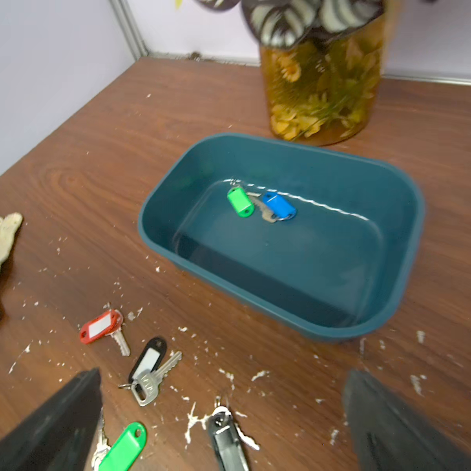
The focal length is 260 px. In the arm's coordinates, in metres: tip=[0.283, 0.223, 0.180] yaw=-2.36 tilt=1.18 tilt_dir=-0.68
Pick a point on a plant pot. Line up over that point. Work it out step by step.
Plant pot: pixel (321, 79)
Where the gripper would land: (261, 435)
Gap right in the image ~ 0.118 m
Gap up in the image ~ 0.302 m
Image right, in the arm's axes = (cos(yaw), sin(yaw)) = (cos(-2.36), sin(-2.36)) = (-0.710, -0.704)
Image up, in the arm's axes = (-sin(yaw), cos(yaw)) = (0.704, -0.710)
Move = gap right * image right + gap up * image up = 0.118 * (-0.710, -0.704) + 0.302 * (0.704, -0.710) = (0.129, -0.297) m
Goal = tip + move = (0.283, 0.223) + (0.129, -0.297) = (0.412, -0.074) m
Length of the move = sqrt(0.129**2 + (-0.297)**2) = 0.324 m
Lined up before the move (within 0.02 m)? 0.324 >= 0.02, so no
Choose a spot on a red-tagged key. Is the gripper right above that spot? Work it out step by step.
Red-tagged key: pixel (106, 322)
Where the gripper would land: (261, 435)
Gap right in the image ~ -0.159 m
Gap up in the image ~ 0.099 m
Image right, in the arm's axes = (cos(yaw), sin(yaw)) = (cos(-2.36), sin(-2.36)) = (-0.710, -0.704)
Image up, in the arm's axes = (-sin(yaw), cos(yaw)) = (0.704, -0.710)
Move = gap right * image right + gap up * image up = -0.159 * (-0.710, -0.704) + 0.099 * (0.704, -0.710) = (0.183, 0.042) m
Goal = tip + move = (0.283, 0.223) + (0.183, 0.042) = (0.466, 0.265) m
Length of the move = sqrt(0.183**2 + 0.042**2) = 0.188 m
Lined up (within 0.02 m)? 0.188 >= 0.02, so no
